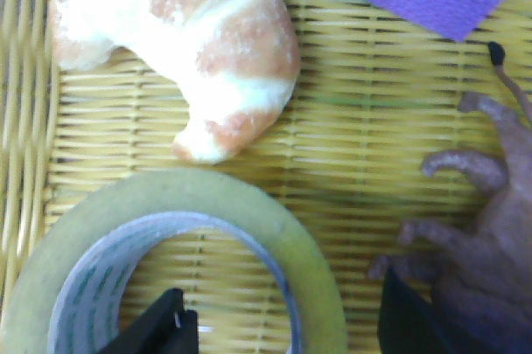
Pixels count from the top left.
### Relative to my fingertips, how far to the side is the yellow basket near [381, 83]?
4.3 cm right

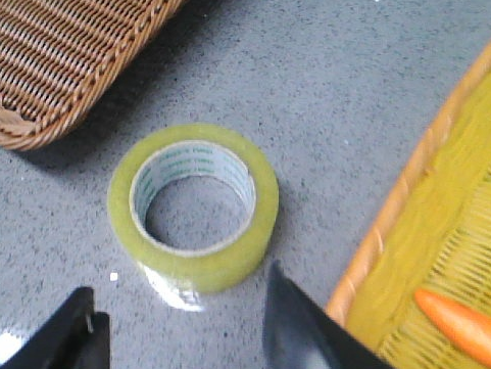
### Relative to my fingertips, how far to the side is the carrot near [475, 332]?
16.1 cm right

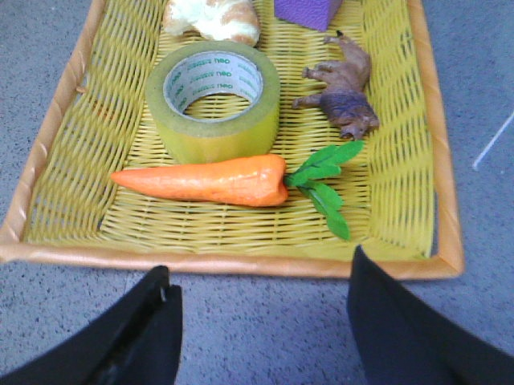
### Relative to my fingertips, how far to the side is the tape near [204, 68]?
5.0 cm left

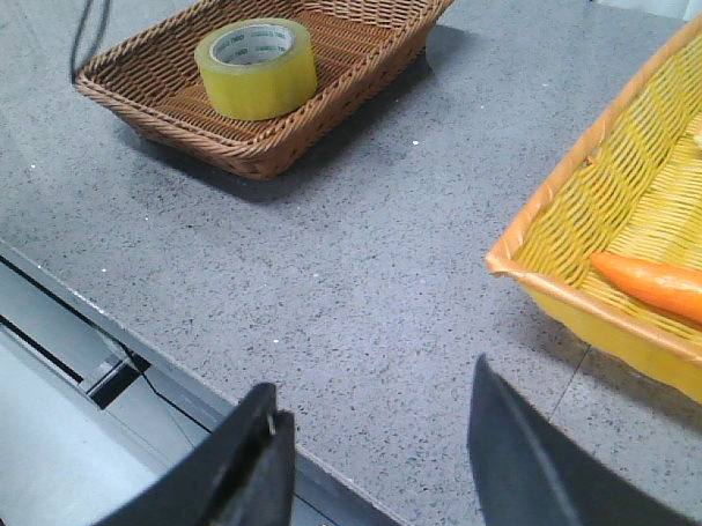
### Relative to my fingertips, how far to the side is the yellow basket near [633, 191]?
19.6 cm right

